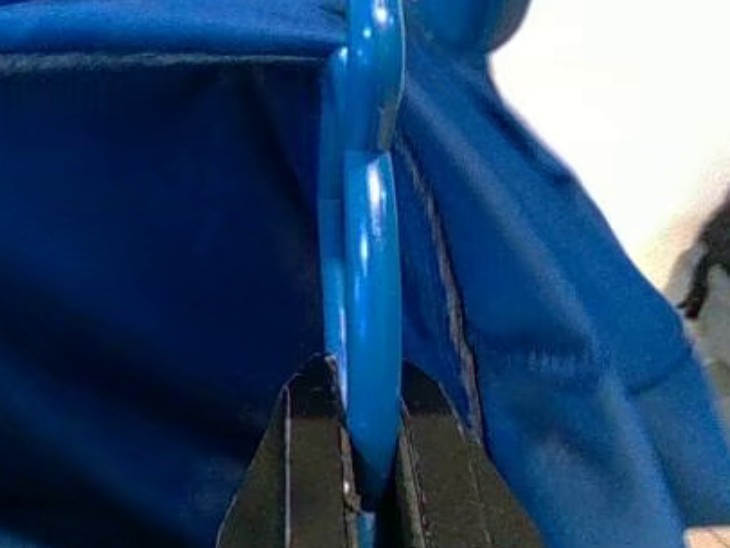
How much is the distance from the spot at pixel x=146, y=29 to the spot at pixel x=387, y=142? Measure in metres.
Roughly 0.044 metres
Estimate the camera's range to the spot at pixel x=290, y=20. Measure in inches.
Roughly 4.4 inches
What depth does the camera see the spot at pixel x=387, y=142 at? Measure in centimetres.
Roughly 8.6 centimetres
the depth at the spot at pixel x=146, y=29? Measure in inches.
Roughly 4.1 inches
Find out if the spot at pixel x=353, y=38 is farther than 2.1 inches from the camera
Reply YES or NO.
YES
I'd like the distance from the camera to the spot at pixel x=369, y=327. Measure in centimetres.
Roughly 8.0 centimetres
